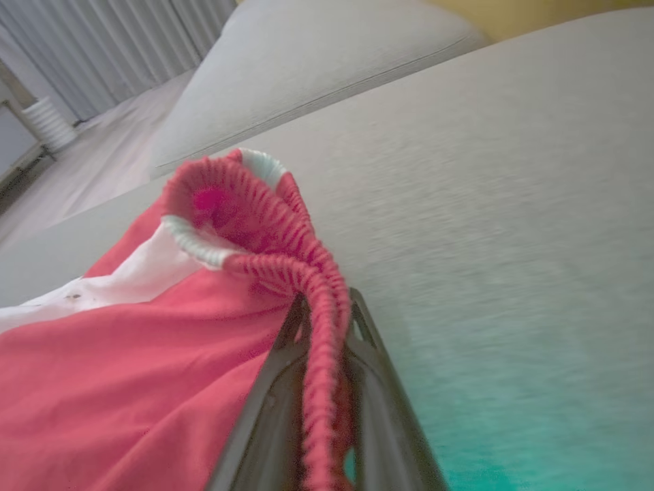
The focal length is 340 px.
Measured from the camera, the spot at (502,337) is 11 cm away.
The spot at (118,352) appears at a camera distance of 13 cm.
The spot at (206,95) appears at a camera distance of 58 cm.
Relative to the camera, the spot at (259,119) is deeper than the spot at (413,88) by 21 cm.
